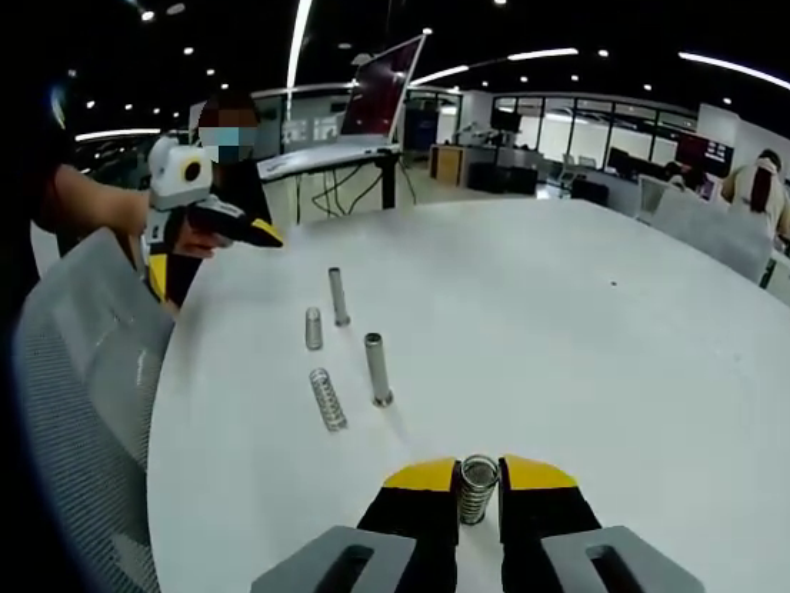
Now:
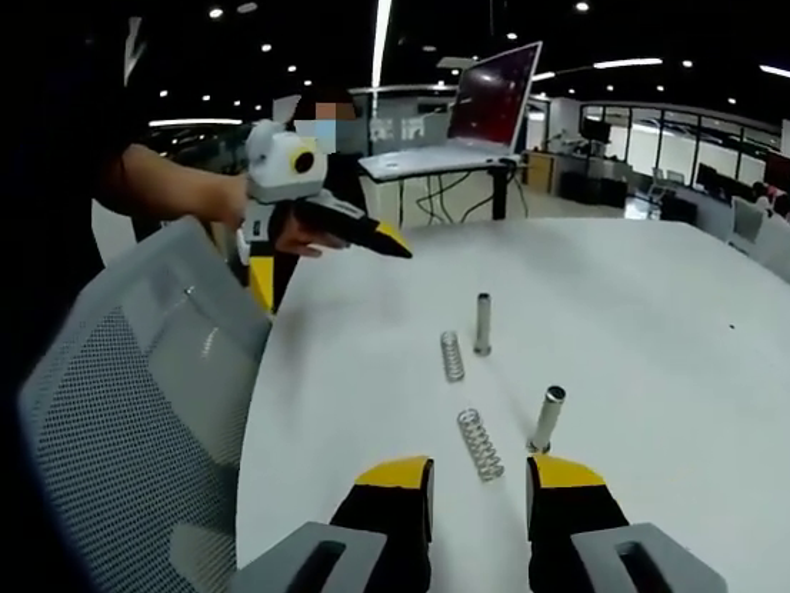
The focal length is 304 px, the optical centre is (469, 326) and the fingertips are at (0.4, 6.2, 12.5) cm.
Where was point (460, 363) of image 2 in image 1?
[320, 336]
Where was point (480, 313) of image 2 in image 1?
[333, 287]
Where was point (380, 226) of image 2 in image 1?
[256, 221]
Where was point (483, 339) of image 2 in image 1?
[341, 313]
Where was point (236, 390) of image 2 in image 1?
[146, 386]
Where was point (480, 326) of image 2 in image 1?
[335, 300]
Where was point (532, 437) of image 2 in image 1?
[375, 393]
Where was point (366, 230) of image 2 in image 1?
[244, 227]
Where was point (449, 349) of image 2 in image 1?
[313, 324]
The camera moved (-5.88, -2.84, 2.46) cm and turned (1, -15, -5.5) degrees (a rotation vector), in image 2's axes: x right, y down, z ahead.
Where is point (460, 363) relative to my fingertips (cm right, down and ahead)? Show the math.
Match in image 1: (320, 336)
Lens distortion: too large to triangulate
Depth: about 26.6 cm
Right of the camera = (x - centre x) * depth / focal length = (460 - 469) * 26.6 / 304 = -0.8 cm
Down from the camera = (y - centre y) * depth / focal length = (363 - 326) * 26.6 / 304 = 3.2 cm
Offset = (right, down, depth) - fingertips = (-0.8, 3.2, 26.6) - (0.4, 6.2, 12.5) = (-1.2, -3.0, 14.1) cm
If I closed now, would that point be between the fingertips? no
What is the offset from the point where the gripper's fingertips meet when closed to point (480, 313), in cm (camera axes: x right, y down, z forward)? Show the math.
Match in image 1: (333, 287)
Lens distortion: too large to triangulate
Depth: about 25.9 cm
Right of the camera = (x - centre x) * depth / focal length = (480 - 469) * 25.9 / 304 = 0.9 cm
Down from the camera = (y - centre y) * depth / focal length = (313 - 326) * 25.9 / 304 = -1.1 cm
Offset = (right, down, depth) - fingertips = (0.9, -1.1, 25.9) - (0.4, 6.2, 12.5) = (0.5, -7.3, 13.4) cm
If I closed now, would that point be between the fingertips? no
